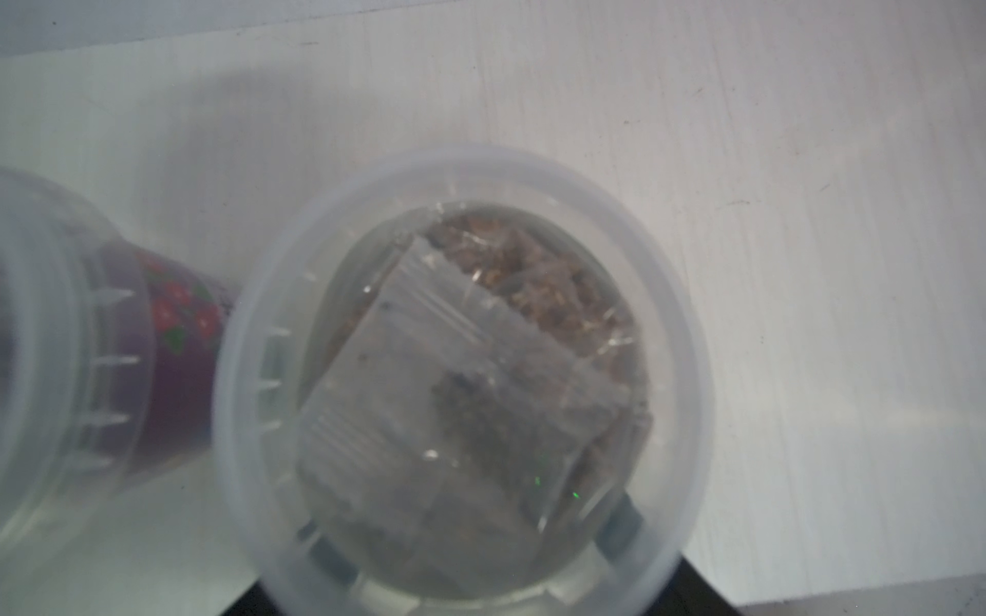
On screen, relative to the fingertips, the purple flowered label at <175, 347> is higher.
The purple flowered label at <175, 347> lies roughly 80 millimeters from the fingertips.
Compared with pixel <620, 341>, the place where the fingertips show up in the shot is lower.
